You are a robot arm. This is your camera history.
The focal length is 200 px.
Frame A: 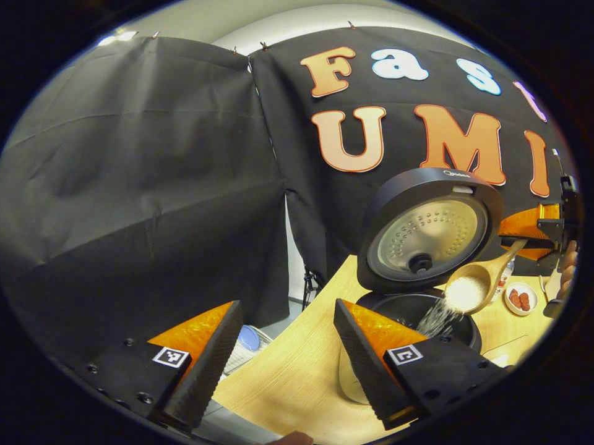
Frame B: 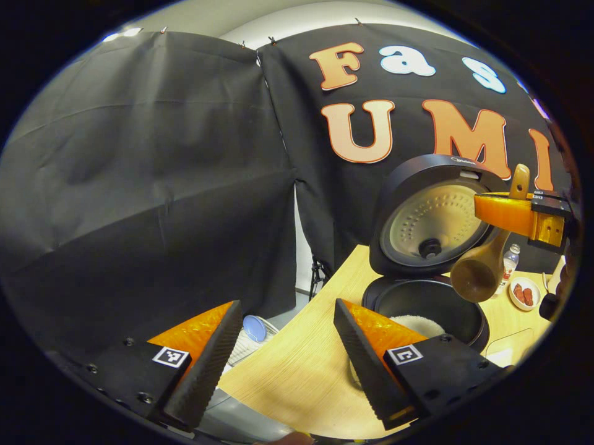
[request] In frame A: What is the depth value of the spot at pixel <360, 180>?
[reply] About 32.6in.
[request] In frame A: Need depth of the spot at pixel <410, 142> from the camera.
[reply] About 24.2in.
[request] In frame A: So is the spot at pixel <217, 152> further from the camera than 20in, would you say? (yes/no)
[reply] Yes.
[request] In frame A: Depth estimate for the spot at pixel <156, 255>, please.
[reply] About 18.5in.
